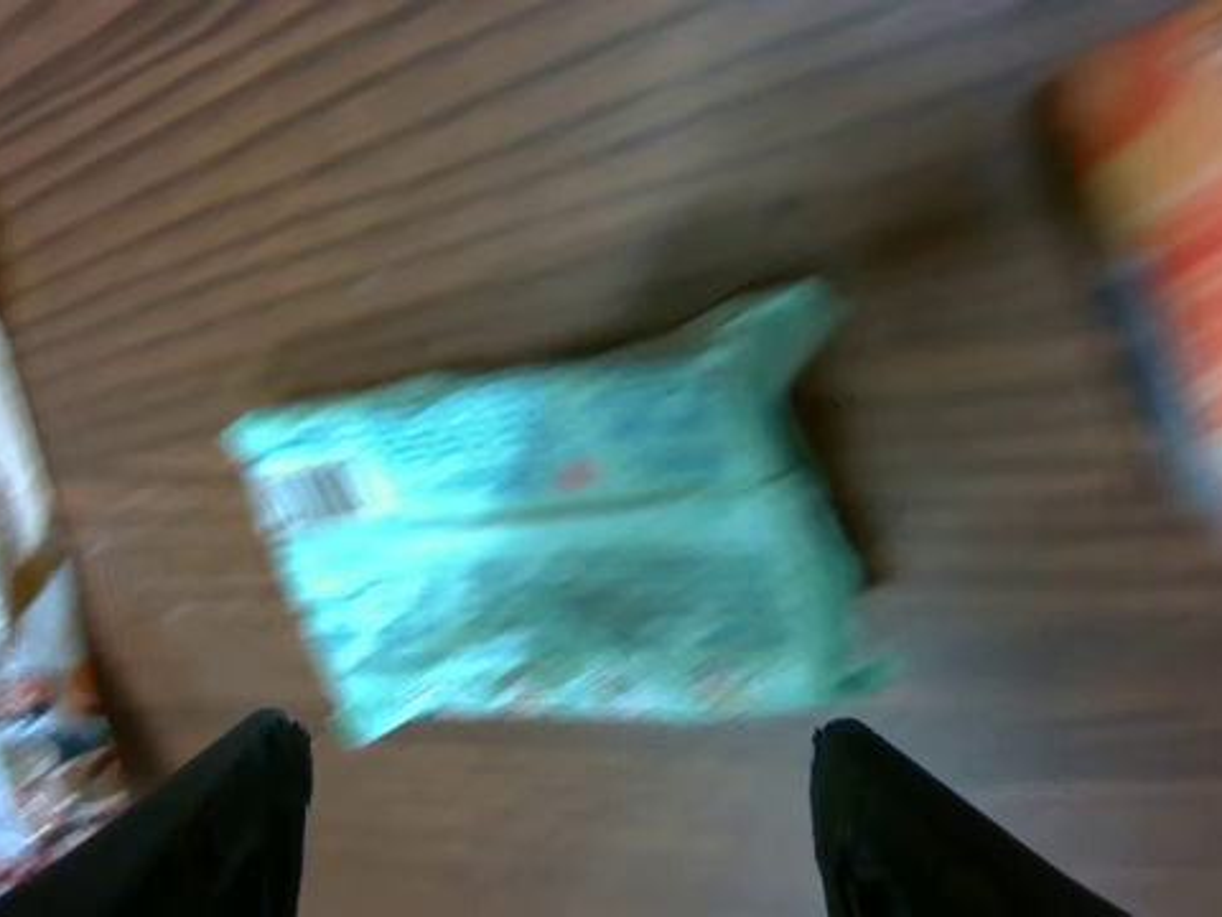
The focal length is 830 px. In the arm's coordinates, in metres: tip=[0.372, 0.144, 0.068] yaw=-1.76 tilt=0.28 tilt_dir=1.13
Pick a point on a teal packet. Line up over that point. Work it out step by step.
Teal packet: at (561, 548)
Where the gripper would land: (658, 558)
Error right in the image ≈ -0.018 m
Error up in the image ≈ -0.001 m
Image right, in the arm's axes = (cos(yaw), sin(yaw)) = (cos(-1.76), sin(-1.76)) = (-0.188, -0.982)
Image up, in the arm's axes = (-sin(yaw), cos(yaw)) = (0.982, -0.188)
Move = error right · image right + error up · image up = -0.018 · (-0.188, -0.982) + (-0.001) · (0.982, -0.188) = (0.002, 0.018) m
Target = tip + move = (0.372, 0.144) + (0.002, 0.018) = (0.374, 0.162) m
Length of the move = √(0.002² + 0.018²) = 0.018 m
Lined up before the move (within 0.02 m)? 0.018 < 0.02, so yes
